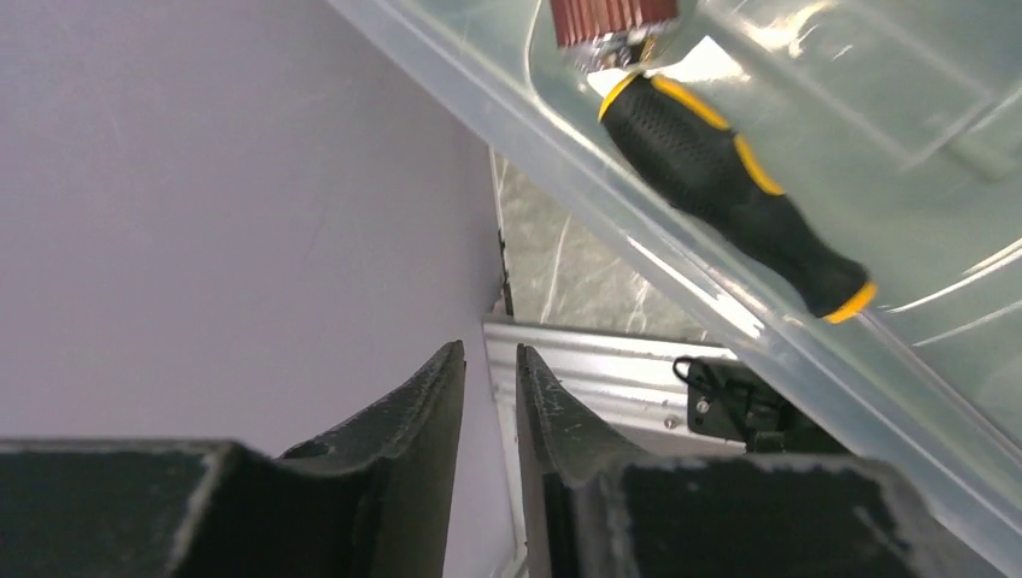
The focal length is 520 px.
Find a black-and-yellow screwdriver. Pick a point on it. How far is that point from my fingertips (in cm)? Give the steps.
Where the fingertips would meet: at (488, 353), depth: about 14.9 cm
Black-and-yellow screwdriver: at (689, 157), depth: about 15.8 cm
Ahead = object depth - fingertip depth = 15.8 - 14.9 = 0.9 cm
Right of the fingertips: about 6.1 cm
Down from the fingertips: about -5.9 cm
Total distance = sqrt(ahead^2 + right^2 + down^2) = sqrt(0.9^2 + 6.1^2 + (-5.9)^2) = 8.5 cm
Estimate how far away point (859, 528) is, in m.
0.031
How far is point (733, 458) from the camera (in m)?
0.034
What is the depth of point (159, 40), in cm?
24.5
